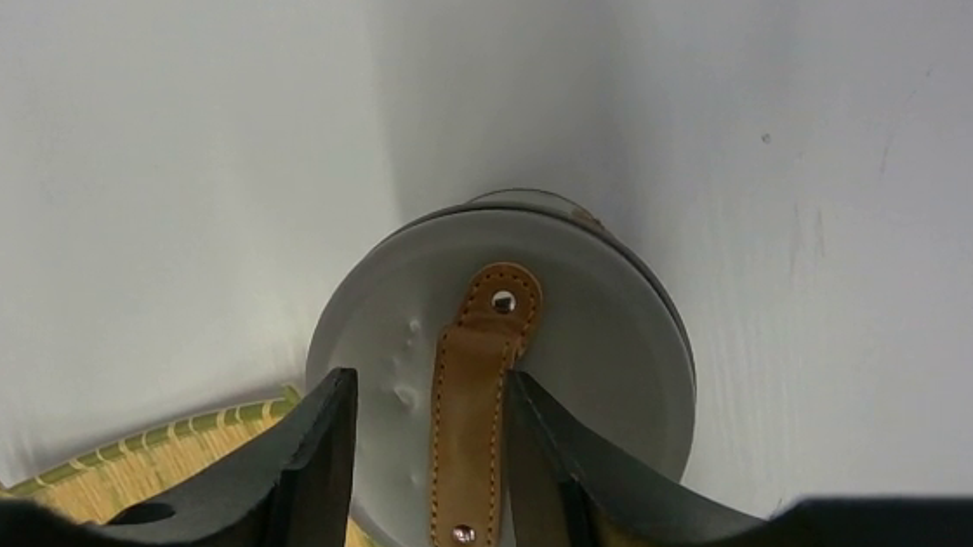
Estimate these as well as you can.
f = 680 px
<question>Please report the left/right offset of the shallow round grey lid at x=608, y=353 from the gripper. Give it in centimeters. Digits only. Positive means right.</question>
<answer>+4.3</answer>
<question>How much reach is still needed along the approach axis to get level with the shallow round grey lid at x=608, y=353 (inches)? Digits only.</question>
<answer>0.5</answer>
